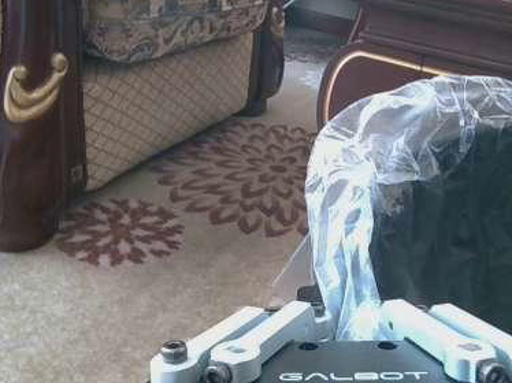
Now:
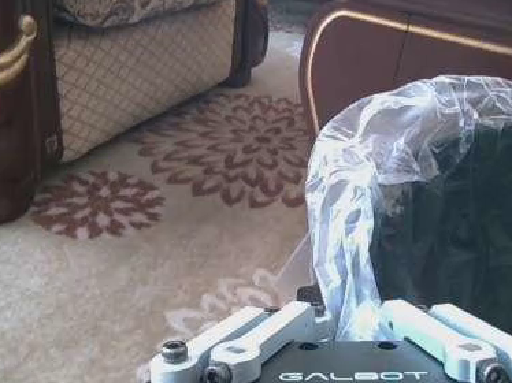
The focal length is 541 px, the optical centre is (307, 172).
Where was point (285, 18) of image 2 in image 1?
[299, 47]
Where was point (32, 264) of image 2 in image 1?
[57, 290]
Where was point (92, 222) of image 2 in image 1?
[114, 249]
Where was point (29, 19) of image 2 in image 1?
[61, 57]
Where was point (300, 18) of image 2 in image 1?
[314, 47]
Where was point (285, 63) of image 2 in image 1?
[300, 92]
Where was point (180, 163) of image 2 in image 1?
[198, 192]
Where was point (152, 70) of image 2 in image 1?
[173, 102]
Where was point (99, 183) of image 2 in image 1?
[120, 211]
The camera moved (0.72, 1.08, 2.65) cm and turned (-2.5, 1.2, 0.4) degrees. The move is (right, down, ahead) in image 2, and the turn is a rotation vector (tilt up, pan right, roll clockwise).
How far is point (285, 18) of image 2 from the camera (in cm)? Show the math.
Same point in image 1: (299, 47)
Lens distortion: small
With the camera's turn undone = (299, 47) rotated by (2.5, -1.2, -0.4) degrees = (287, 22)
Disparity in y = 22 - 18 = 4 px, too small to triangulate
Depth by eye ≈ 230.6 cm
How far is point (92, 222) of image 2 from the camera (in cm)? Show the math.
Same point in image 1: (114, 249)
Lens distortion: small
With the camera's turn undone = (114, 249) rotated by (2.5, -1.2, -0.4) degrees = (103, 227)
Disparity in x = 103 - 92 = 11 px
Pixels from centre = 103 - 307 = -204 px
Depth = (focal length · move right - pixels from centre · move ahead) / disparity = (541 · 0.72 - (-204) · 2.65) / 11 = (389.52 - (-540.6)) / 11 = 930.12 / 11 = 84.6 cm
